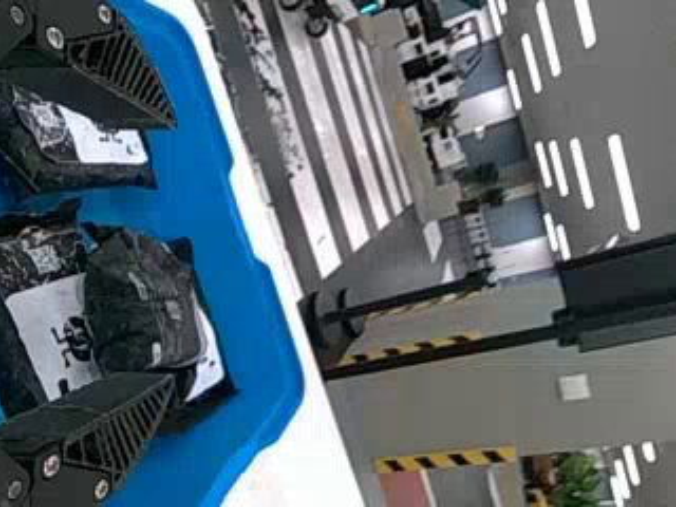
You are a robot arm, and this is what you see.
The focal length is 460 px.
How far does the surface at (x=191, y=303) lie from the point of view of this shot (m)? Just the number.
0.27
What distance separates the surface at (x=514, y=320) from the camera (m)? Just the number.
2.47
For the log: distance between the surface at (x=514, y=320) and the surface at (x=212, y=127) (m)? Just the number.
2.40
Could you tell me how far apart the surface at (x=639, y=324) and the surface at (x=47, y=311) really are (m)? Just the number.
1.75
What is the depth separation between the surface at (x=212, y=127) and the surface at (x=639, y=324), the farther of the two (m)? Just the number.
1.17
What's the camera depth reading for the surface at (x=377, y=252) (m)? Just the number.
4.08
